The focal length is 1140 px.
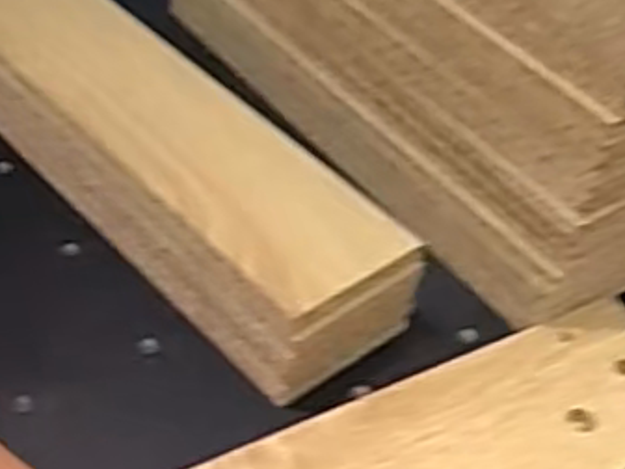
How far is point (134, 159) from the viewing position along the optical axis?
1.935 feet

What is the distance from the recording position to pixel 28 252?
609 millimetres

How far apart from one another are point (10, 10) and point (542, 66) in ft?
1.021

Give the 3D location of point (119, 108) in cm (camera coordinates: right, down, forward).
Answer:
(-10.4, -6.8, 60.7)

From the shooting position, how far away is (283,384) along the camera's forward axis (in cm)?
56.3

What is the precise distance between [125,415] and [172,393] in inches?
1.05

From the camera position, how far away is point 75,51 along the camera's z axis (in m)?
0.638

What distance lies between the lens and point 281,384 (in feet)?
1.848

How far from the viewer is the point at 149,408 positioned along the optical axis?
545 millimetres

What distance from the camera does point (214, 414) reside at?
545 millimetres

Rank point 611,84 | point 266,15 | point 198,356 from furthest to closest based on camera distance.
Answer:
point 266,15 → point 198,356 → point 611,84

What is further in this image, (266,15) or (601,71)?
(266,15)

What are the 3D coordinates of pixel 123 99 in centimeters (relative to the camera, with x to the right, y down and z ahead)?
(-10.3, -7.3, 61.1)

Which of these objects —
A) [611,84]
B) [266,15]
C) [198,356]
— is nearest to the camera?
[611,84]

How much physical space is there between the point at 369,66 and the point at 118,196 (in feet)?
0.539

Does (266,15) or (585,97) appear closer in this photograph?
(585,97)

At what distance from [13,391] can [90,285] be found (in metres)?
0.080

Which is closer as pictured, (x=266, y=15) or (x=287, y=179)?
(x=287, y=179)

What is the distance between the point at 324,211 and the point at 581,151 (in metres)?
0.129

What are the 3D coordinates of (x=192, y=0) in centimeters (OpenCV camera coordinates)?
(-8.2, -16.1, 77.2)

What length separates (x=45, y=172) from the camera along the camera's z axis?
0.646 metres

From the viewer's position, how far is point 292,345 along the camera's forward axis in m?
0.540

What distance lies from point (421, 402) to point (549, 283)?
9.7cm
